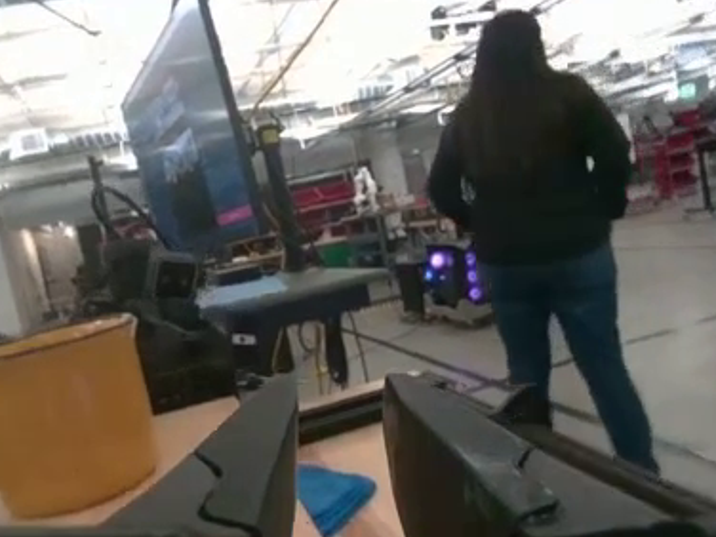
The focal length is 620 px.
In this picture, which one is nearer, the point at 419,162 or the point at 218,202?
the point at 218,202

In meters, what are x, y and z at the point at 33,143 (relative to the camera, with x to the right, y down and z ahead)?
(-2.568, -0.992, 4.618)

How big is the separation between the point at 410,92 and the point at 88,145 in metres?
2.793

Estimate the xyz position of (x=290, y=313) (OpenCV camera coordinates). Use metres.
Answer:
(-0.133, 0.087, 1.185)

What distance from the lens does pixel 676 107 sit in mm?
6143

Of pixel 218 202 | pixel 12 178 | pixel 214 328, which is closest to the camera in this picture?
pixel 214 328

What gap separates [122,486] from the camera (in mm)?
342

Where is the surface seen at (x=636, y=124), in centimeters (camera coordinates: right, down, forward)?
(258.1, -134.1, 618.1)

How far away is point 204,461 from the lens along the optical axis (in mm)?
69

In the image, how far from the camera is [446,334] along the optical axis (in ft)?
15.061

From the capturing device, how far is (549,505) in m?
0.064

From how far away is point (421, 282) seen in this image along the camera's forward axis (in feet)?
16.972

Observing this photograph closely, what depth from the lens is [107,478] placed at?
335 millimetres

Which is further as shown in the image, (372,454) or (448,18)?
(448,18)

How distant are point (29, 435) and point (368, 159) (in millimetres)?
5316

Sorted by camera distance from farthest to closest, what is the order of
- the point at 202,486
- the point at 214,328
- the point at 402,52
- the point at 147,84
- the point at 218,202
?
the point at 402,52 → the point at 147,84 → the point at 218,202 → the point at 214,328 → the point at 202,486

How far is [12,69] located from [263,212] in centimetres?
449.4

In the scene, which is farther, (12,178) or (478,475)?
(12,178)

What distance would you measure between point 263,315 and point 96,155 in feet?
13.809

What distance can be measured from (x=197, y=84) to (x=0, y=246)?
424.3 centimetres

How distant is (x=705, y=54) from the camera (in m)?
5.997

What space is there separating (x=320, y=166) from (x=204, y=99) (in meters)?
4.394

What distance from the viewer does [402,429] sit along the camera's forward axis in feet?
0.327
